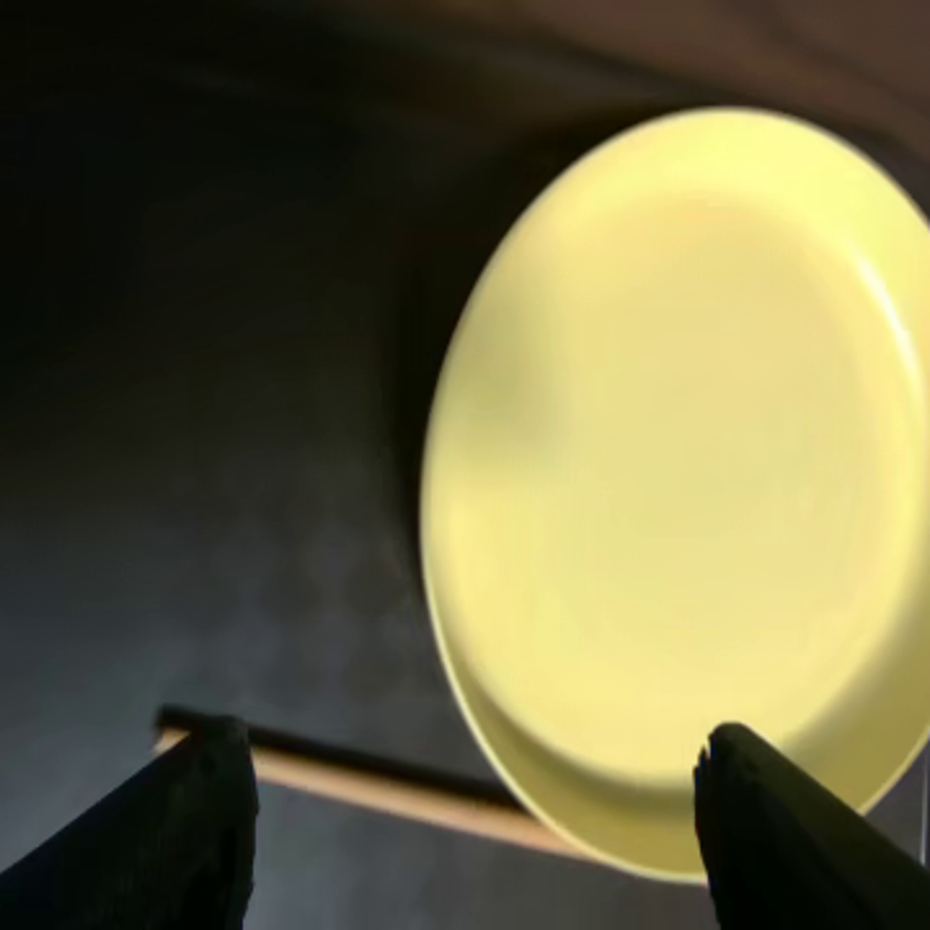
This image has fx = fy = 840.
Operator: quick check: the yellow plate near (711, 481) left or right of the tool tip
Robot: right
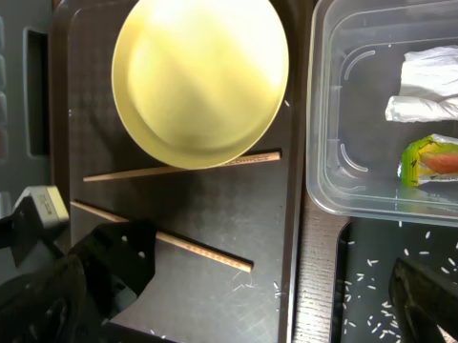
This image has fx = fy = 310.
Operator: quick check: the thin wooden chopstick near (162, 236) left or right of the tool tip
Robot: left
